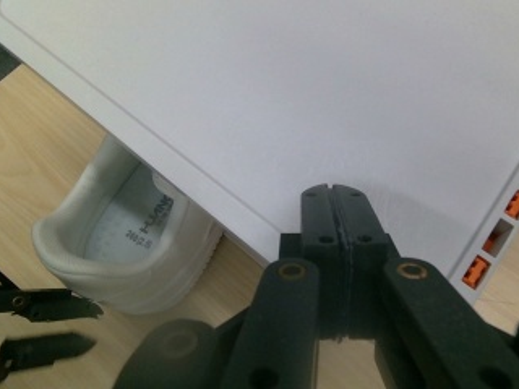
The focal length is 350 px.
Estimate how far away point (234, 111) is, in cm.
12.9
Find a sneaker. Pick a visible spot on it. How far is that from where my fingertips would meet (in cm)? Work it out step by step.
Where the fingertips would meet: pixel (327, 221), depth ≈ 11.2 cm
Sneaker: pixel (130, 243), depth ≈ 23.1 cm
Forward = object depth − fingertip depth = 23.1 − 11.2 = 11.9 cm
Right of the fingertips ≈ -12.0 cm
Down from the fingertips ≈ 2.4 cm
Total distance = √(forward² + right² + down²) = √(11.9² + (-12.0)² + 2.4²) = 17.1 cm
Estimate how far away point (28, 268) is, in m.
0.29
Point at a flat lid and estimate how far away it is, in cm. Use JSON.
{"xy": [321, 89], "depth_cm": 12.9}
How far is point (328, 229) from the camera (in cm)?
8.1
